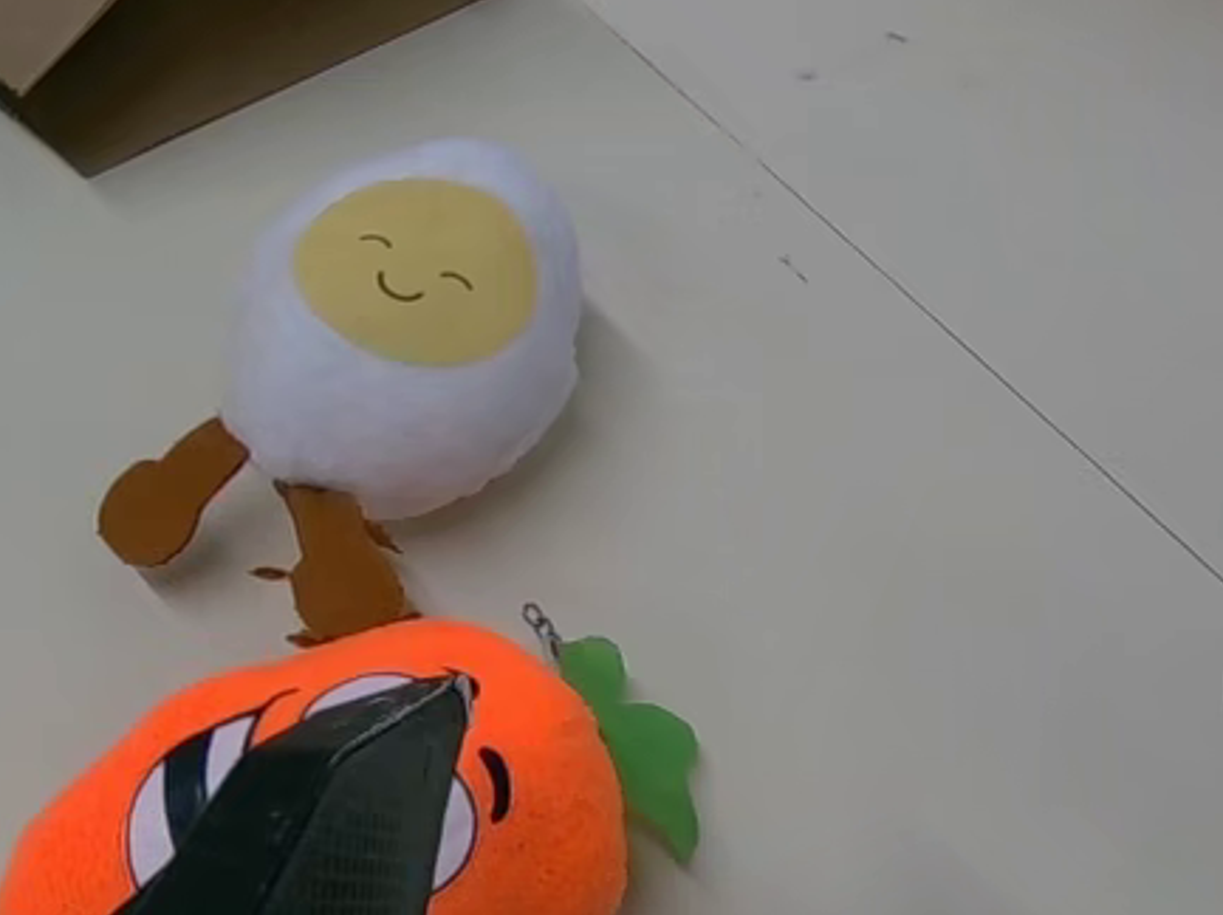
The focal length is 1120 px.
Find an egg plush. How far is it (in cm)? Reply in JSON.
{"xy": [402, 360], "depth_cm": 21.5}
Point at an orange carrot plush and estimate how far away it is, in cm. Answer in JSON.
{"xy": [557, 755], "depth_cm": 17.6}
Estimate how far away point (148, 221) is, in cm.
27.5
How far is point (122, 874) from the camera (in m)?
0.16
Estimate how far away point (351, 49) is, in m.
0.33
